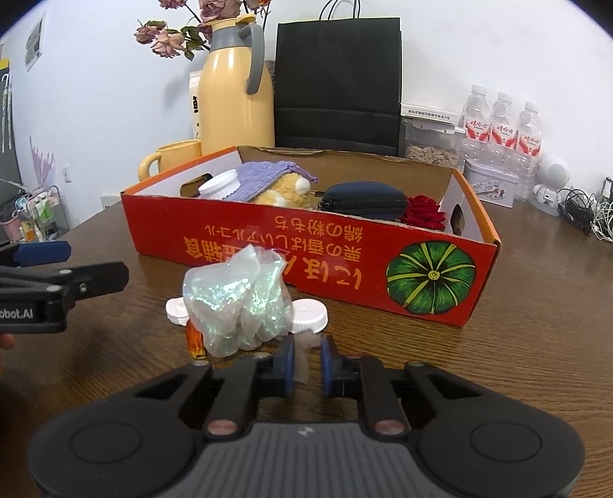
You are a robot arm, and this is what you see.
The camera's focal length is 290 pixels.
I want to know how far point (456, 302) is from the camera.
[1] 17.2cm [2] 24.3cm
[1]
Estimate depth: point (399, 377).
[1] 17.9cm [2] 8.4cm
[2]
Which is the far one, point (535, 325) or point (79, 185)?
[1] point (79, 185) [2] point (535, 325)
[1]
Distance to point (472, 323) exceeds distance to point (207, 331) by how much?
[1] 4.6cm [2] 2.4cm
[1]
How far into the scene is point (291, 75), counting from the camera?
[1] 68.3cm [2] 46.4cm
[2]
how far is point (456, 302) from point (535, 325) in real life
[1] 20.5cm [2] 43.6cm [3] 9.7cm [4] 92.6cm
[3]
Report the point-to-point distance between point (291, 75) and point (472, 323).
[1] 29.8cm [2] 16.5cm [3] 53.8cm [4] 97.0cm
[3]
